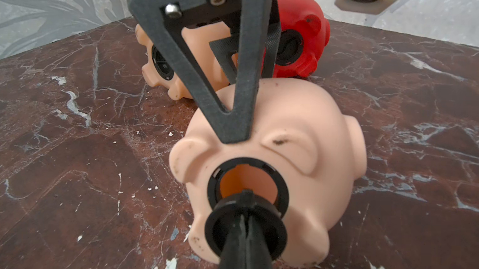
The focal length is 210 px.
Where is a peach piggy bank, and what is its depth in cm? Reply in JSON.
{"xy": [301, 160], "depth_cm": 10.3}
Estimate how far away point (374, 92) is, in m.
0.277
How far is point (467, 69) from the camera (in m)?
0.298
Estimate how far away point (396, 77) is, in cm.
29.8
